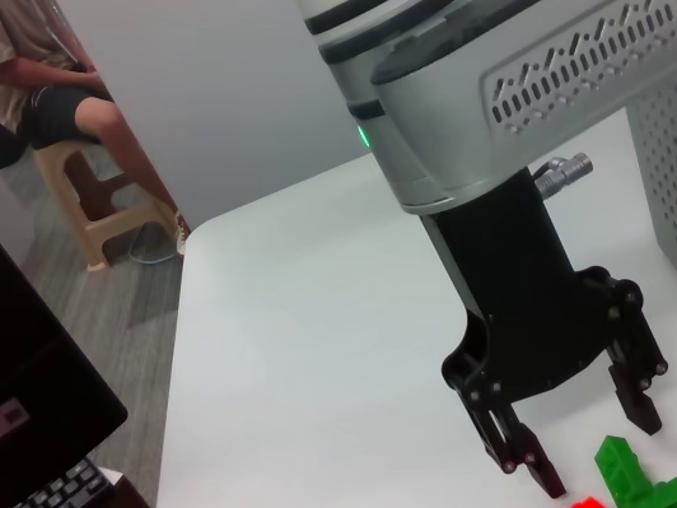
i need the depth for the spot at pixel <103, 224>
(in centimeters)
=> 232.8
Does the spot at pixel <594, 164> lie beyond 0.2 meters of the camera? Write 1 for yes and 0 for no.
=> 1
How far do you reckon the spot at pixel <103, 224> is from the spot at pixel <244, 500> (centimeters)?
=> 201.4
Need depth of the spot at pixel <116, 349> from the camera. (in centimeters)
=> 198.4
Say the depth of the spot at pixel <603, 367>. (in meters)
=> 0.409
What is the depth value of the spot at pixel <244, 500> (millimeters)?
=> 433
